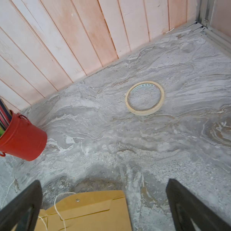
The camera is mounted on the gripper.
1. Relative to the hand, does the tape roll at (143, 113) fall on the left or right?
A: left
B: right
B: right
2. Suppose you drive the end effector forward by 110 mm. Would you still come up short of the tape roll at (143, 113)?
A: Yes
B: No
A: Yes
